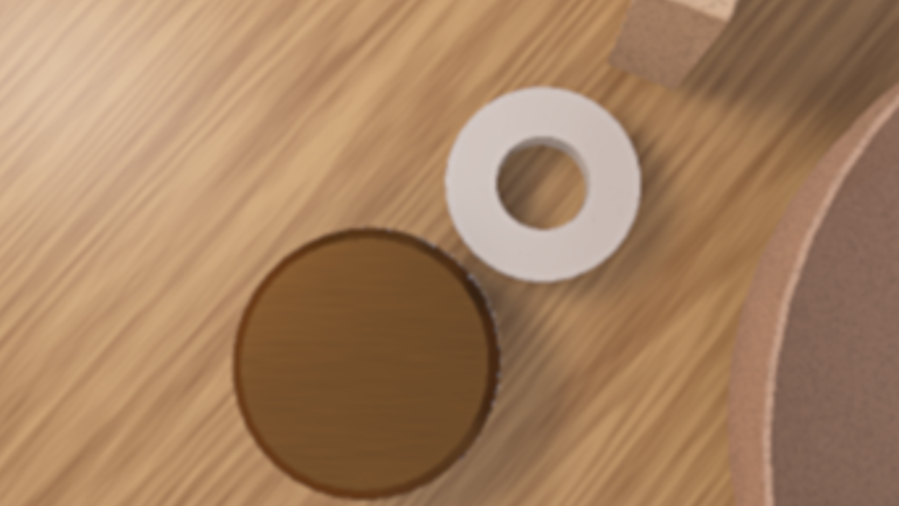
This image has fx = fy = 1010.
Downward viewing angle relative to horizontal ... 86°
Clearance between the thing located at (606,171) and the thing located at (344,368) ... 0.6 cm
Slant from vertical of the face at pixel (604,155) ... 90°
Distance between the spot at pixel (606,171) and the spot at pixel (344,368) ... 10.7 cm
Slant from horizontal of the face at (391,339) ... 0°
